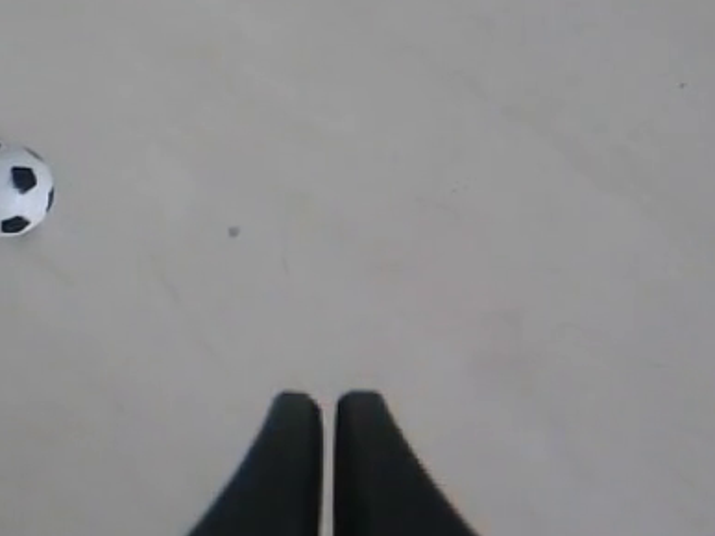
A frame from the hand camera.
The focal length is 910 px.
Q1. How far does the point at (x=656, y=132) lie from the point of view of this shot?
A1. 38.1 cm

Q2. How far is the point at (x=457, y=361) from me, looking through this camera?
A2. 35.3 cm

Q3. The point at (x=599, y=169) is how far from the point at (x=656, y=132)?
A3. 3.1 cm

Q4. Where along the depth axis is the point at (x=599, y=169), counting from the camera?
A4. 37.5 cm

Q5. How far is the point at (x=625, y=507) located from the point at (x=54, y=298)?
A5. 22.7 cm

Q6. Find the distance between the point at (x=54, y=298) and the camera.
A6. 34.5 cm

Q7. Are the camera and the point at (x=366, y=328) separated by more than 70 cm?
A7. no

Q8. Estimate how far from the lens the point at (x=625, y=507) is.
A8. 34.6 cm

